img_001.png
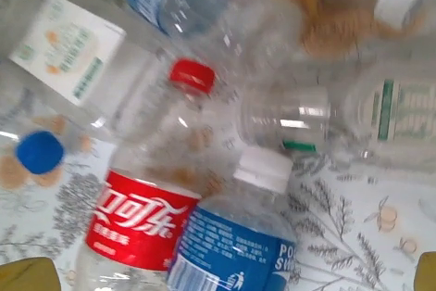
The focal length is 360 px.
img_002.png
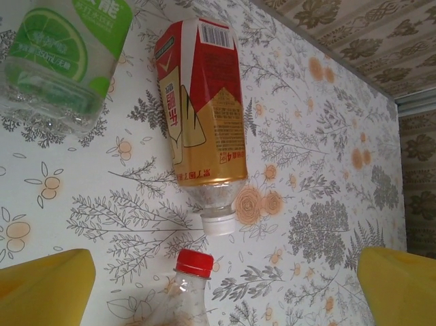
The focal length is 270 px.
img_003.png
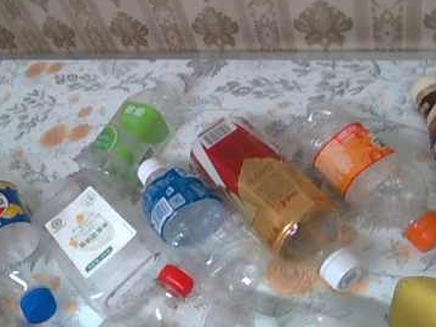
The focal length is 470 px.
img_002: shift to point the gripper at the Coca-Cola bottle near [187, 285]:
Left by 3 cm, down by 14 cm.
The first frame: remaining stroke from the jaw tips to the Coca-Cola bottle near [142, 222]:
9 cm.
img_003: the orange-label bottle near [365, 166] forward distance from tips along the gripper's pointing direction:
27 cm.
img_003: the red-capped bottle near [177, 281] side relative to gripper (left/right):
Right.
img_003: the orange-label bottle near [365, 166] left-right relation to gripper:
Right.
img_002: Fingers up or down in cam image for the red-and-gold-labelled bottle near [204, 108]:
Up.
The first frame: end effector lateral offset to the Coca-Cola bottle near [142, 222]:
Left by 5 cm.
